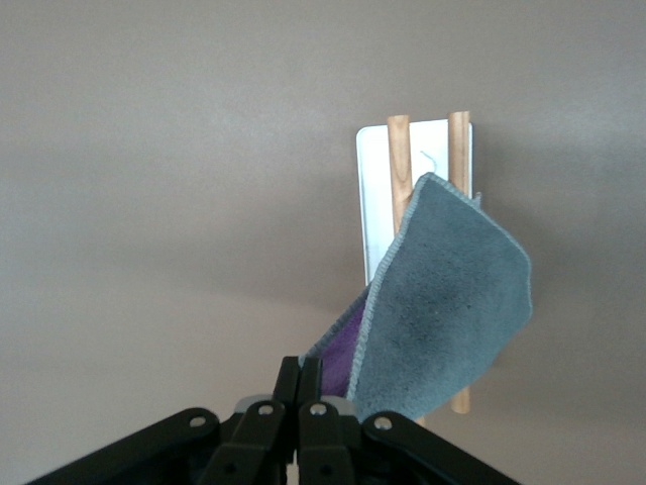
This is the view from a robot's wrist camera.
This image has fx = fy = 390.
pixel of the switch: Not found
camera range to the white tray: 0.388 m
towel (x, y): [444, 304]
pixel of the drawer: No drawer visible
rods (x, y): [399, 163]
